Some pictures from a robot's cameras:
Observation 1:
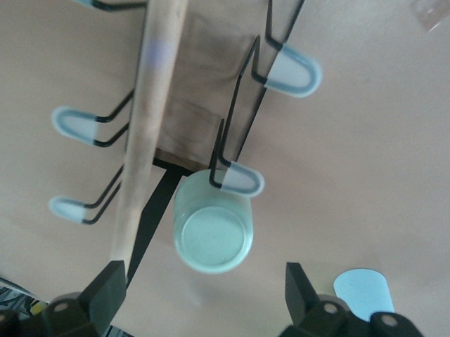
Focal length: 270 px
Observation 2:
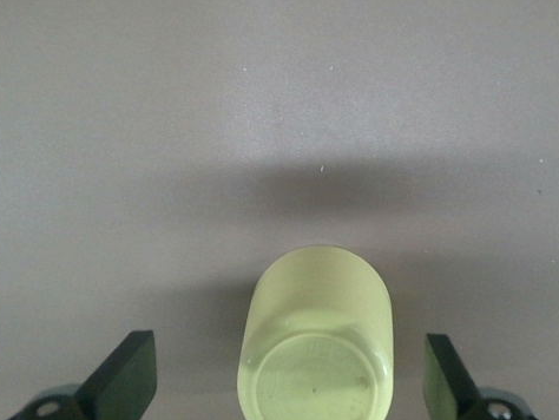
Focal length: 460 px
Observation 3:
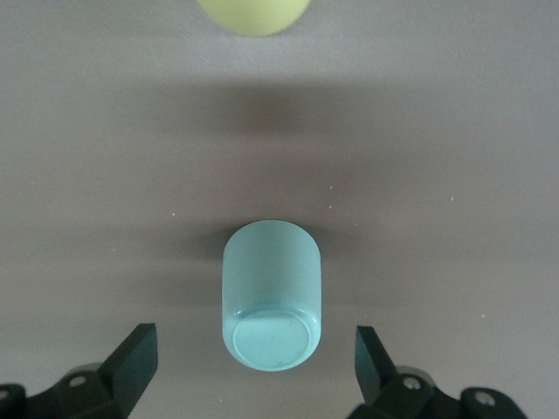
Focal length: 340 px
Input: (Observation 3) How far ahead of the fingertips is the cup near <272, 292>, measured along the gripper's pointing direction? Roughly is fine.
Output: The fingertips would draw even with the cup near <272, 292> after a forward move of 1 inch.
